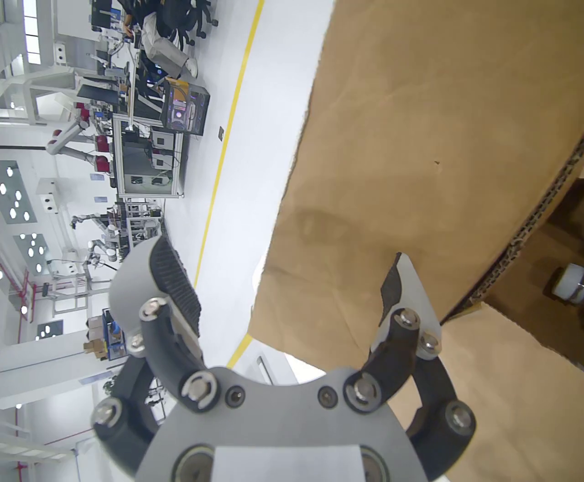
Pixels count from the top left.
the spot at <84, 88> vs the spot at <87, 51> farther: spot at <87, 51>
the spot at <219, 247> z-depth (meters): 2.40
sensor-to-spot at <116, 357> distance (meters): 5.03
